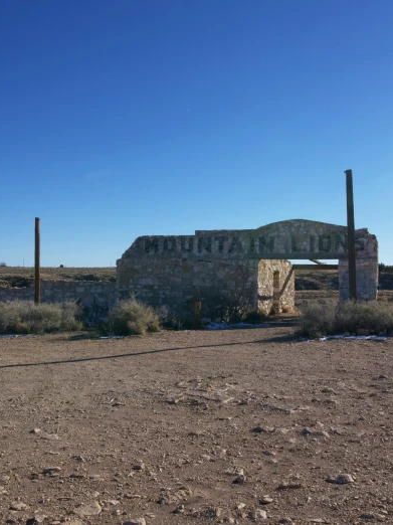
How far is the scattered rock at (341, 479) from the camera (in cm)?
427.3
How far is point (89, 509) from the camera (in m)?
3.799
